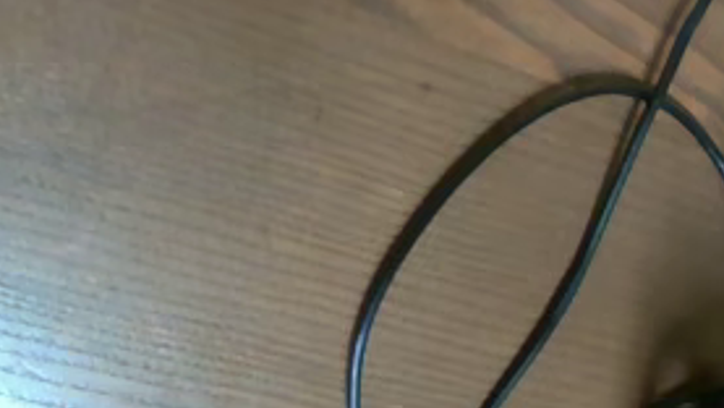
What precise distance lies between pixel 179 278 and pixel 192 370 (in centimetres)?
3.0

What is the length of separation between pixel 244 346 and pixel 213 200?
0.049 m

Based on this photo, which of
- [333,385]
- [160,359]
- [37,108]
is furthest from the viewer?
[333,385]

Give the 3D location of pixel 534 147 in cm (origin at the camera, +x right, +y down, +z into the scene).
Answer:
(6.0, -2.0, 30.1)

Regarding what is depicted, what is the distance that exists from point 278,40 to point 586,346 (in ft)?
0.542

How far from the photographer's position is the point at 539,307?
1.029 ft

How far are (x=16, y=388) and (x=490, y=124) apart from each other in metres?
0.173

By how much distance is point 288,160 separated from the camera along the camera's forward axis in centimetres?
26.7

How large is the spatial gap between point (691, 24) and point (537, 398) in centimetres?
14.9

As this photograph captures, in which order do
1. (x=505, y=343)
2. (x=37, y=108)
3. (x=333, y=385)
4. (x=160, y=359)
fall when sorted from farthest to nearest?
(x=505, y=343) → (x=333, y=385) → (x=160, y=359) → (x=37, y=108)

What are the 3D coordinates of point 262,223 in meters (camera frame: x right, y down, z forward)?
(-0.032, 0.006, 0.267)

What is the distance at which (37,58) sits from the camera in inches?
9.18

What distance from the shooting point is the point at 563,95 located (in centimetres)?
30.2

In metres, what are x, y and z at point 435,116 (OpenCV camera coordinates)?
(0.024, -0.029, 0.284)

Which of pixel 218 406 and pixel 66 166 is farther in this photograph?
pixel 218 406

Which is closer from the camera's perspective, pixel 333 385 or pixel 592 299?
pixel 333 385

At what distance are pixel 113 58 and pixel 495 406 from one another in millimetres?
180

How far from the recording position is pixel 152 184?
25.1cm

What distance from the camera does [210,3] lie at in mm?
249

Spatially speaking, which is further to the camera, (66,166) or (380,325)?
(380,325)

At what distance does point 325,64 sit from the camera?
26.6 cm

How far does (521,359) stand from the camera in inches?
12.31

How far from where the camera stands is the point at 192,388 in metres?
0.267
